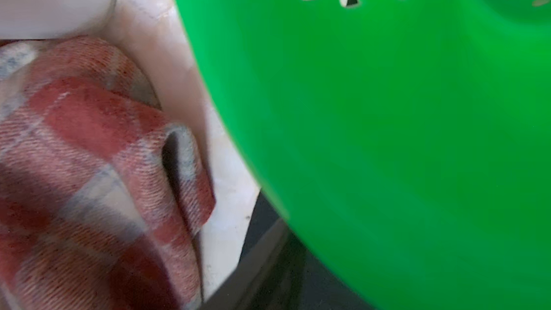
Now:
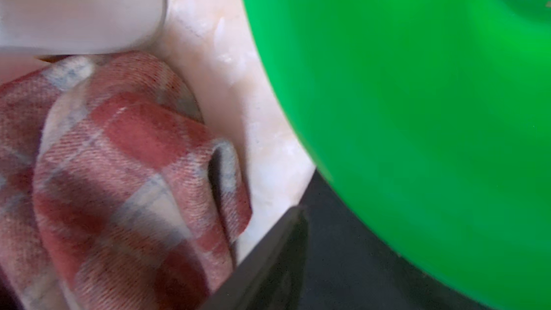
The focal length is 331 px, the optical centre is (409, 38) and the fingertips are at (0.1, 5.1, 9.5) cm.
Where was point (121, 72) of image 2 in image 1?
[65, 57]
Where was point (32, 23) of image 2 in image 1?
out of view
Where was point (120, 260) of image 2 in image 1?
[68, 257]
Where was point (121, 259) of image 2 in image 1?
[69, 256]
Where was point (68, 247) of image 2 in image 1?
[6, 245]
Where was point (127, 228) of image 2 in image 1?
[76, 223]
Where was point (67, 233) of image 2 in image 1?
[5, 230]
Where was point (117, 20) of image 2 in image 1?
[61, 1]
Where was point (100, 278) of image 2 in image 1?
[44, 276]
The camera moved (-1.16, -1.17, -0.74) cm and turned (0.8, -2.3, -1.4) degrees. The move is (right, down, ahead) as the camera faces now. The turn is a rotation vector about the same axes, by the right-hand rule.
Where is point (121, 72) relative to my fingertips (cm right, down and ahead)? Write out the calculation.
Match in image 1: (65, 57)
Lens distortion: small
With the camera's turn undone = (65, 57) rotated by (-0.8, 2.3, 1.4) degrees = (91, 53)
Parallax in x = 91 − 121 = -30 px
Pixels from centre = 91 − 409 = -318 px
Depth = (focal length × move right − pixels from centre × move ahead) / parallax = (331 × (-1.16) − (-318) × (-0.74)) / (-30) = (-383.96 − 235.32) / (-30) = -619.28 / (-30) = 20.6 cm
Right of the camera = (x − centre x) × depth / focal length = (121 − 409) × 20.6 / 331 = -17.9 cm
Down from the camera = (y − centre y) × depth / focal length = (72 − 38) × 20.6 / 331 = 2.1 cm
Offset = (right, down, depth) − fingertips = (-17.9, 2.1, 20.6) − (0.1, 5.1, 9.5) = (-18.0, -3.0, 11.1) cm
Between the fingers? no
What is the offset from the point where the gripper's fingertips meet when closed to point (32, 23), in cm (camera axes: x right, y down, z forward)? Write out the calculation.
Match in image 1: out of view, so can't triangulate
Estimated depth ≈ 17.5 cm
Right of the camera = (x − centre x) × depth / focal length = (32 − 409) × 17.5 / 331 = -19.9 cm
Down from the camera = (y − centre y) × depth / focal length = (23 − 38) × 17.5 / 331 = -0.8 cm
Offset = (right, down, depth) − fingertips = (-19.9, -0.8, 17.5) − (0.1, 5.1, 9.5) = (-20.0, -5.9, 8.0) cm
Between the fingers? no
